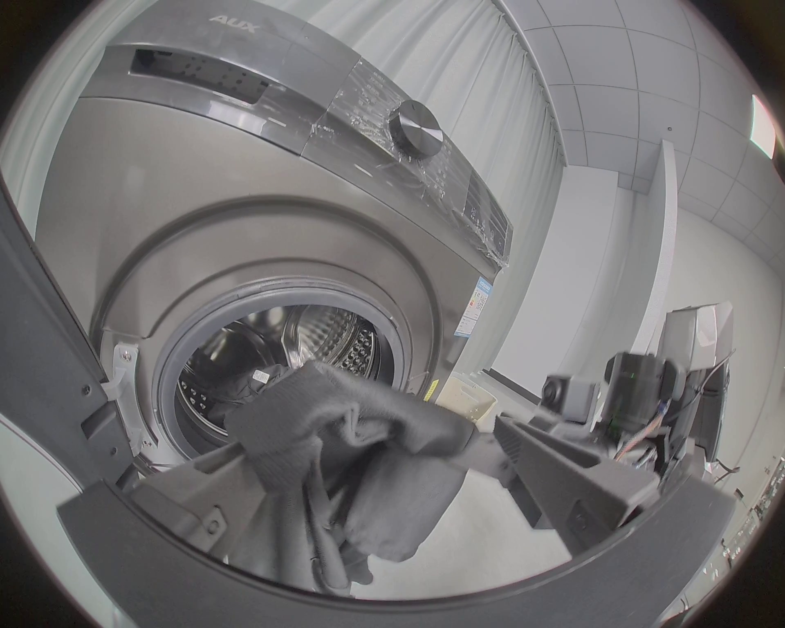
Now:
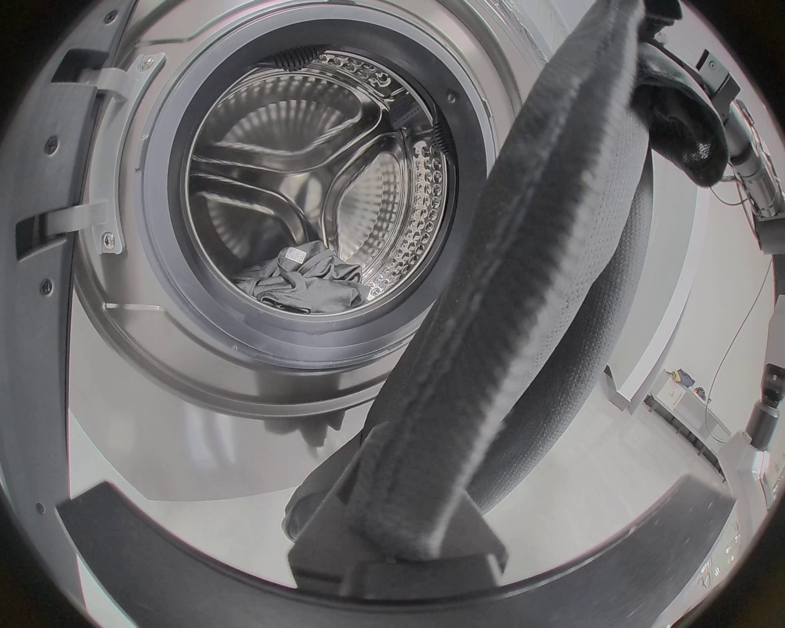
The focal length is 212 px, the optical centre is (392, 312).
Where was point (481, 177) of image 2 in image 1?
[391, 363]
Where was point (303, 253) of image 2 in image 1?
[267, 375]
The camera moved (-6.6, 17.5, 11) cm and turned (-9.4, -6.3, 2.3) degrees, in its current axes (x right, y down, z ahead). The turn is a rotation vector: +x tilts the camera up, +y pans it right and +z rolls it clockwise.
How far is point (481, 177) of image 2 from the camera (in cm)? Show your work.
Match in image 1: (391, 363)
Lens distortion: too large to triangulate
Depth by eye ≈ 20.3 cm
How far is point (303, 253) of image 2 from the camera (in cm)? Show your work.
Match in image 1: (267, 375)
Lens distortion: too large to triangulate
Depth by eye ≈ 34.0 cm
